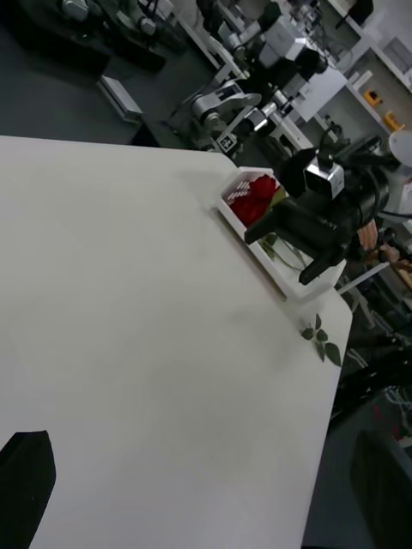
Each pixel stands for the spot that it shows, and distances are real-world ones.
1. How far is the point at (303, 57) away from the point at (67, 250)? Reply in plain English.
The distance is about 215.1 cm.
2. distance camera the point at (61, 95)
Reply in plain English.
Maybe 222.3 cm.
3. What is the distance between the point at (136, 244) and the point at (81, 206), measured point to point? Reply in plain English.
Approximately 10.7 cm.
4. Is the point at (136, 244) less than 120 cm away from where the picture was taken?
Yep
